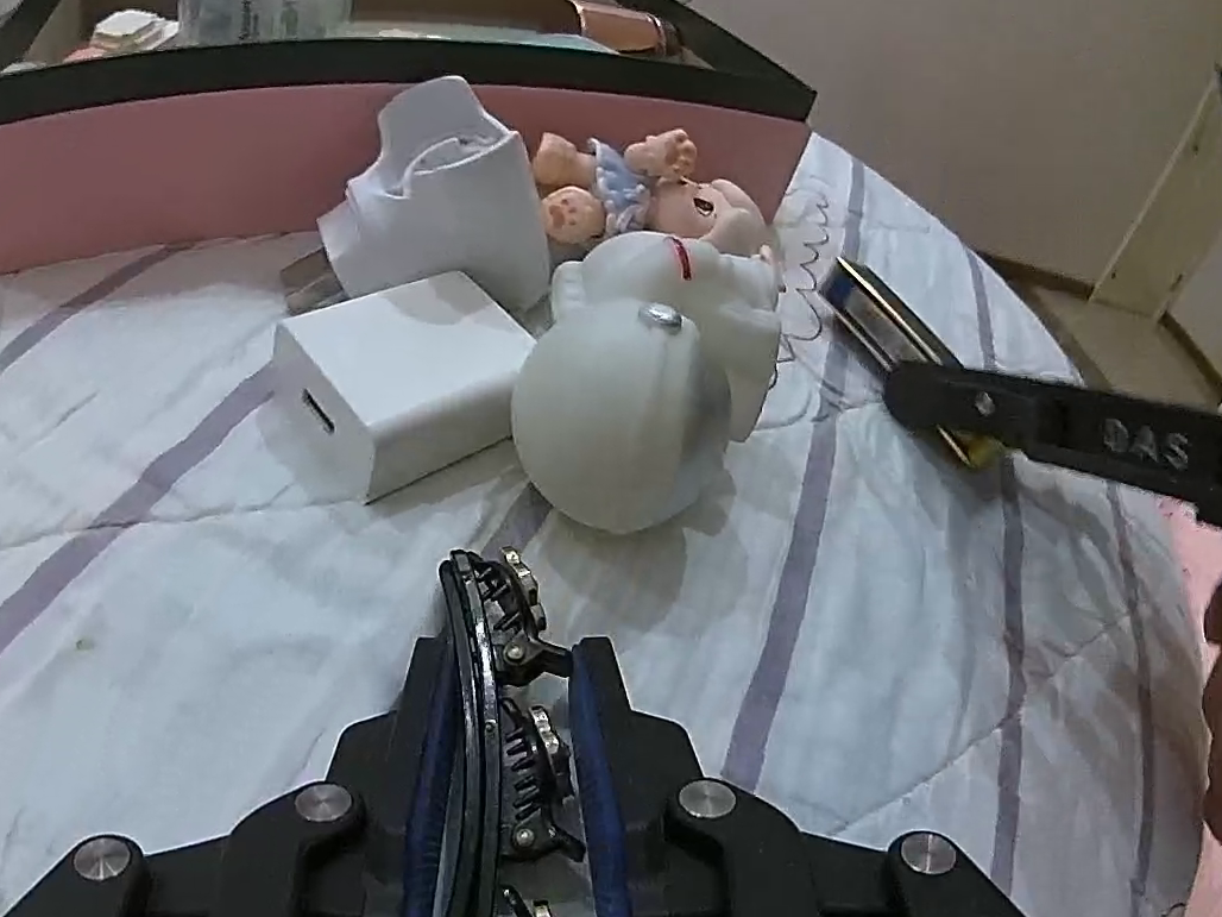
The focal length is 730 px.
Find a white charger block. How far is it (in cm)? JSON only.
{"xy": [400, 381], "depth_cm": 14.3}
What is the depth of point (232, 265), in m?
0.186
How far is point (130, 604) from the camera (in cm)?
11.8
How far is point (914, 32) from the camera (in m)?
1.395
